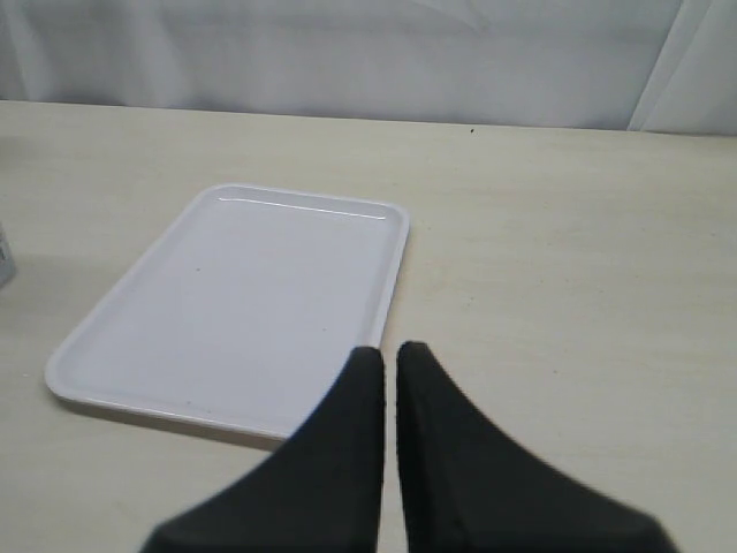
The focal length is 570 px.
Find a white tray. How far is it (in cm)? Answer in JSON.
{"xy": [232, 327], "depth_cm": 39.3}
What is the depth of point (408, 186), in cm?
56.0
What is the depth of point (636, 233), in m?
0.50
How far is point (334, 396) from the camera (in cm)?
9.1
